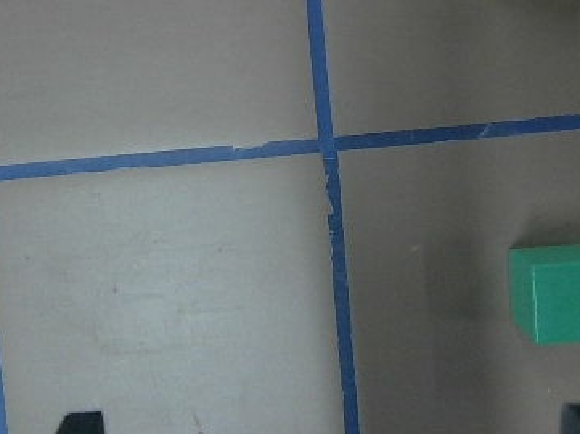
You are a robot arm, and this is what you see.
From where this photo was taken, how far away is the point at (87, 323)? 50.9 cm
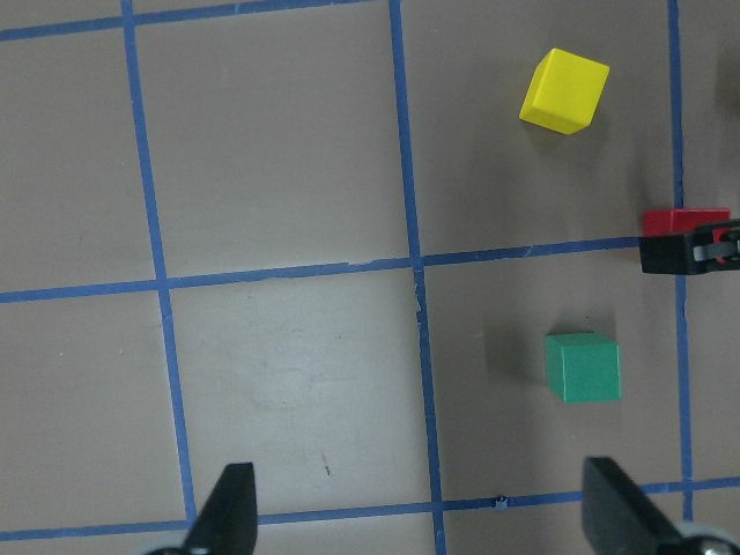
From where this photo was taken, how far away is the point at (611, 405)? 50.4 cm
